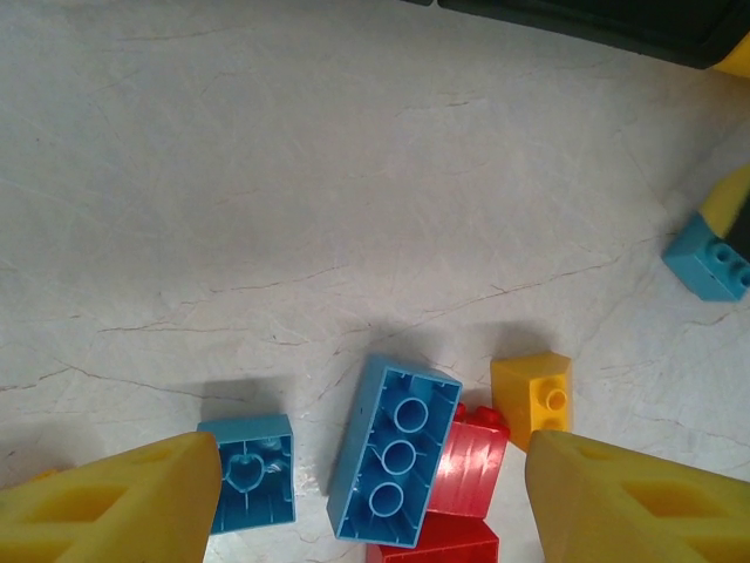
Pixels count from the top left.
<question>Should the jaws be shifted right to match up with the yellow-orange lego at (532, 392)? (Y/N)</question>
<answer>Y.</answer>
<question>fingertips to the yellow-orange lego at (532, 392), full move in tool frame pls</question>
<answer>6.1 cm right, 4.0 cm down, 6.8 cm forward.</answer>
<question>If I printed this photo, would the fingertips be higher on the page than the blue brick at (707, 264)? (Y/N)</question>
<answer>N.</answer>
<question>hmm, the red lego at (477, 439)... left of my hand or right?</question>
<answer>Right.</answer>
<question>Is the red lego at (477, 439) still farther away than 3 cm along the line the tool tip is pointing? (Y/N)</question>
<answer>Y.</answer>
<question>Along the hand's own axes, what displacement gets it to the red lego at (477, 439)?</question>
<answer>4.2 cm right, 6.2 cm down, 6.8 cm forward.</answer>
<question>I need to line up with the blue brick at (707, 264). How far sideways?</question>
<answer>15.0 cm right.</answer>
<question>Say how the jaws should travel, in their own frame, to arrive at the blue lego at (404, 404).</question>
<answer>1.3 cm right, 4.3 cm down, 6.6 cm forward.</answer>
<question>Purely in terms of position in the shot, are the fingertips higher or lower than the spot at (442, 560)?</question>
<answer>Higher.</answer>
